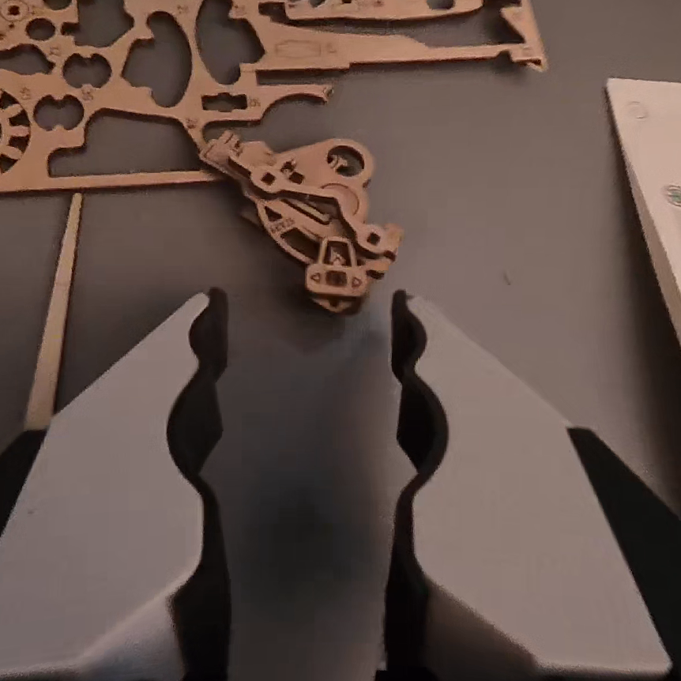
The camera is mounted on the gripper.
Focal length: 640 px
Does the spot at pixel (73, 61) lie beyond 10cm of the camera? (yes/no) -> yes
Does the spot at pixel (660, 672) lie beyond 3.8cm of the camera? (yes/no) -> yes
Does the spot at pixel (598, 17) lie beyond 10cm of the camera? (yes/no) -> yes
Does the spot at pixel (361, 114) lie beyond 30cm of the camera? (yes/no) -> no
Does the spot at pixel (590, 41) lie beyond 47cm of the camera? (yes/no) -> no
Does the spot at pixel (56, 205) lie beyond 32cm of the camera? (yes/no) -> no
